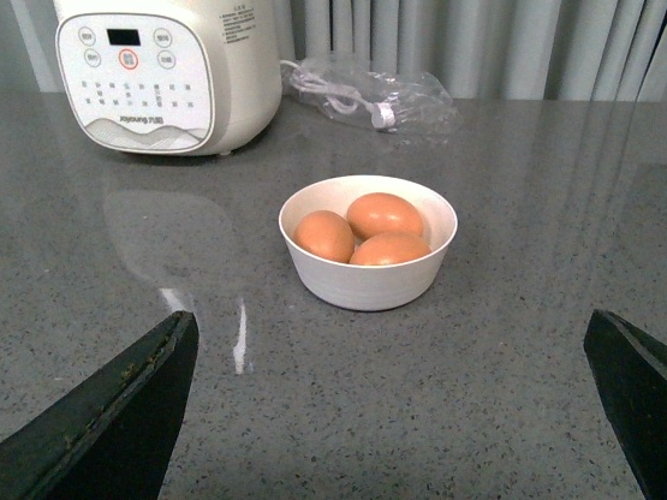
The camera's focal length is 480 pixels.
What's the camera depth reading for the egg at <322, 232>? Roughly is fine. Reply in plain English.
Roughly 0.31 metres.

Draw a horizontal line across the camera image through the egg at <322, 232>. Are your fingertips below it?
Yes.

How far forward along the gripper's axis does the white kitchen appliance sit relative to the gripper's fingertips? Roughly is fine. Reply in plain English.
Estimated 0.37 metres.

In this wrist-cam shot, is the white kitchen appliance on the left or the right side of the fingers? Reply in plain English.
Left!

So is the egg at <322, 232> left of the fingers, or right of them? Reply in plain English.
Left, no doubt.

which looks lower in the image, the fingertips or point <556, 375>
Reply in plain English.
In the image, point <556, 375> appears lower than the fingertips.

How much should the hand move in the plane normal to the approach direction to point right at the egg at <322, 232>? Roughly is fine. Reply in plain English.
Shift 0.02 metres left and 0.10 metres down.

